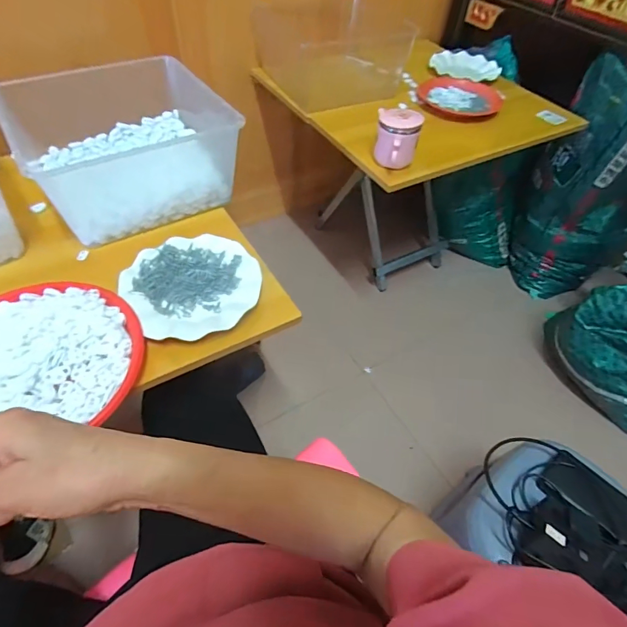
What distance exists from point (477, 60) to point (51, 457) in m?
1.274

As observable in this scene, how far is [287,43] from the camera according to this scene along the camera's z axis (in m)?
1.053

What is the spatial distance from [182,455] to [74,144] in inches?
25.98

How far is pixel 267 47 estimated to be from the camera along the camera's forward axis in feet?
3.399

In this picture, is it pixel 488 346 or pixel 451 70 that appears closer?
pixel 451 70

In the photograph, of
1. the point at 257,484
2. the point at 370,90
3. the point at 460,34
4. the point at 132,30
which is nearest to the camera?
the point at 257,484

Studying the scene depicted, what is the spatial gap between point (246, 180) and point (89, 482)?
108.7 cm

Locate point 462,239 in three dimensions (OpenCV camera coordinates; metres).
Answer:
(0.453, -0.226, 1.252)

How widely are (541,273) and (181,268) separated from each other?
1.055 metres

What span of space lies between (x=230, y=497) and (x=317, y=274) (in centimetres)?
101.2

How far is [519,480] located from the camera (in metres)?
0.599

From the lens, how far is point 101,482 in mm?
232

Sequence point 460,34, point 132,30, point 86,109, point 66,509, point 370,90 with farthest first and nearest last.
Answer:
point 460,34 → point 370,90 → point 132,30 → point 86,109 → point 66,509

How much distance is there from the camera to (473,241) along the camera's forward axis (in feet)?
4.091

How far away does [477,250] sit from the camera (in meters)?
1.259

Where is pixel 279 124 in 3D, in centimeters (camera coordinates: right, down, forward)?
(-10.3, -56.9, 123.7)

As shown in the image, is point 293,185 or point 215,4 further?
point 293,185

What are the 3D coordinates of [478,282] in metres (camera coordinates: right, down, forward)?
(0.525, -0.098, 1.308)

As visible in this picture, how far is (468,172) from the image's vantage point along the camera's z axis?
1.176 metres

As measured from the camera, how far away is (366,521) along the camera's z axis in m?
0.315

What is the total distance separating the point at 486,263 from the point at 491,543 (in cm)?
90.6

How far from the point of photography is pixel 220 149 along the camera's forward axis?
0.638 meters

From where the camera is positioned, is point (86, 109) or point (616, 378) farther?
point (616, 378)
